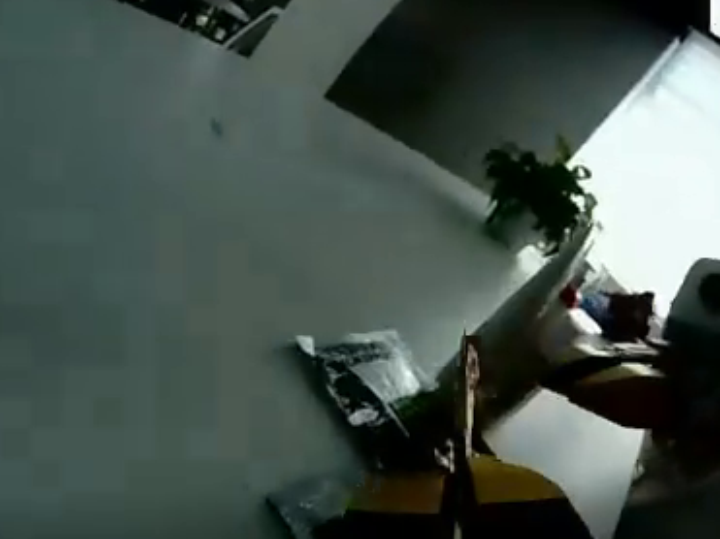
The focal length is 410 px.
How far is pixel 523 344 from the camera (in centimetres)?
29.2

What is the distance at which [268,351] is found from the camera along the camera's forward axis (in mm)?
250

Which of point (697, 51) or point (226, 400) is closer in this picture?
point (226, 400)

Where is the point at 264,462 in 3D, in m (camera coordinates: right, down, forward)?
(-0.051, 0.093, 0.184)

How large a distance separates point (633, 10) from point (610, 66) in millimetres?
583

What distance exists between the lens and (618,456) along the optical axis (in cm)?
43.0

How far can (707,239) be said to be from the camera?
5.957ft

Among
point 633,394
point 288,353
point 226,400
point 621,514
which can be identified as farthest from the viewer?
point 621,514

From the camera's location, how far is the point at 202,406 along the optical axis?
189mm

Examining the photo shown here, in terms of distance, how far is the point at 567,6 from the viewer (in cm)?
237.5

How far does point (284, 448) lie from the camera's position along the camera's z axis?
0.198 meters

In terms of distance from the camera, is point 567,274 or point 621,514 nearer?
point 567,274

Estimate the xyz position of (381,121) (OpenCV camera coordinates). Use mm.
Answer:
(144, -1225, 3258)

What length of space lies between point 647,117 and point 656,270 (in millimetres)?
1037

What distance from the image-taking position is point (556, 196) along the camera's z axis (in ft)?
3.337

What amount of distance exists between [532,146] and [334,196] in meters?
2.415

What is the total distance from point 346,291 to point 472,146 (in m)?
2.700

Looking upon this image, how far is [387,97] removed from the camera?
3.243 meters

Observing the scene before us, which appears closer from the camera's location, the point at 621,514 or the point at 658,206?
the point at 621,514

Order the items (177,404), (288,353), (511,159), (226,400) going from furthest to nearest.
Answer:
(511,159), (288,353), (226,400), (177,404)

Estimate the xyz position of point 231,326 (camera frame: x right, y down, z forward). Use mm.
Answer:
(-81, 35, 247)

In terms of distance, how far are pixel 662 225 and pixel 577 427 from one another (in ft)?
7.433

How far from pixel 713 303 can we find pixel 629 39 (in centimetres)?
300.8
